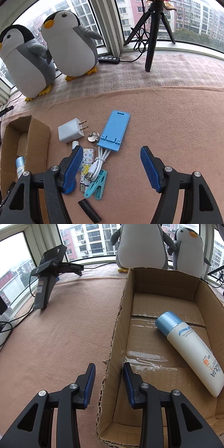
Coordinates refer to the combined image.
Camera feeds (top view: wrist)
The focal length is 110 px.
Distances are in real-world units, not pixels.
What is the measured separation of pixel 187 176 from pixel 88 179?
142mm

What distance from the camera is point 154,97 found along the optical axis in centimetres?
20.7

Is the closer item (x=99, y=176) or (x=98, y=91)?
(x=99, y=176)

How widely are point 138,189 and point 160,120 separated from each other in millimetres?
125

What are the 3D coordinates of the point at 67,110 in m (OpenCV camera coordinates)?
(-0.105, -0.005, 0.235)

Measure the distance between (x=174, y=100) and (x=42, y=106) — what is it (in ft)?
1.16

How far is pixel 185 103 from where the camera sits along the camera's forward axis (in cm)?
18.4

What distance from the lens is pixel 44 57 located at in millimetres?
245

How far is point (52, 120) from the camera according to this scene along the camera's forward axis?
232 millimetres

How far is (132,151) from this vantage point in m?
0.16

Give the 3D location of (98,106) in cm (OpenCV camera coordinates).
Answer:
(-2.7, -1.1, 22.2)

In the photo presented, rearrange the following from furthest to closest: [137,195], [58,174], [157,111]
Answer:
1. [157,111]
2. [137,195]
3. [58,174]

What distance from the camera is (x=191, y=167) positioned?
0.387 feet

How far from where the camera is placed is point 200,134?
0.467 ft

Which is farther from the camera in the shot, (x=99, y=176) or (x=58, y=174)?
(x=99, y=176)

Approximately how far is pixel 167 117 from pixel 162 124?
2.0 cm

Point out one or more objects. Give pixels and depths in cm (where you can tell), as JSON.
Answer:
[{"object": "pink blanket", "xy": [179, 124], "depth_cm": 16.5}, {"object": "small black remote", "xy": [108, 59], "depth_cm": 31.3}, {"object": "black tripod", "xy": [152, 34]}, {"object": "window", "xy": [197, 22]}, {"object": "white charger", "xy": [69, 132], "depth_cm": 18.1}]

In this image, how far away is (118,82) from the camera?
0.26 metres
